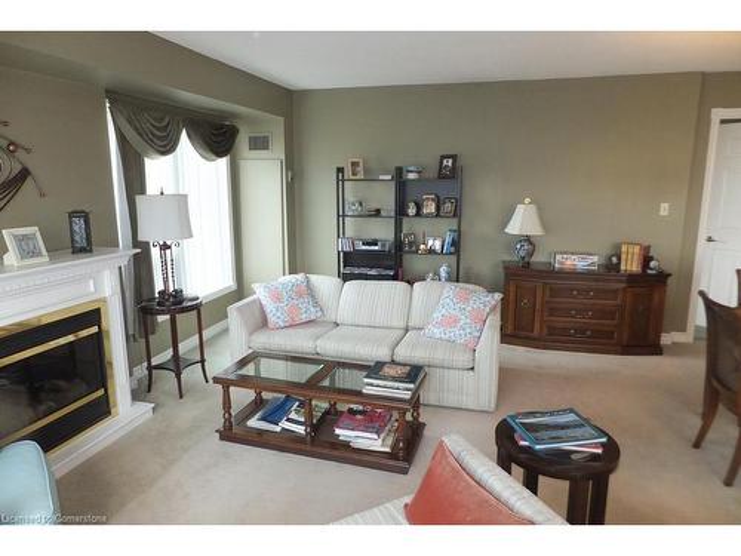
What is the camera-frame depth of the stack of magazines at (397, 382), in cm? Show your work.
Edge pixels: (363, 376), (421, 383)
True size across the line of sight ≈ 30.2 cm
Size in pixels = √((421 - 363)² + (383 - 376)²) = 58 px
Focal length ≈ 460 px
Depth = focal length · true size / size in pixels = 460 · 30.2 / 58 = 239.5 cm
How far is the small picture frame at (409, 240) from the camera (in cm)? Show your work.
Edge pixels: (409, 231), (409, 252)
True size across the line of sight ≈ 21.5 cm
Size in pixels = 252 - 231 = 21 px
Depth = focal length · true size / size in pixels = 460 · 21.5 / 21 = 471.0 cm
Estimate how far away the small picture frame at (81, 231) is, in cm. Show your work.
Edge pixels: (78, 210), (82, 253)
True size across the line of sight ≈ 24.6 cm
Size in pixels = √((82 - 78)² + (253 - 210)²) = 43 px
Depth = focal length · true size / size in pixels = 460 · 24.6 / 43 = 263.2 cm
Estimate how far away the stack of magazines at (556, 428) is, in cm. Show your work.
Edge pixels: (512, 429), (604, 432)
True size across the line of sight ≈ 34.9 cm
Size in pixels = √((604 - 512)² + (432 - 429)²) = 92 px
Depth = focal length · true size / size in pixels = 460 · 34.9 / 92 = 174.5 cm
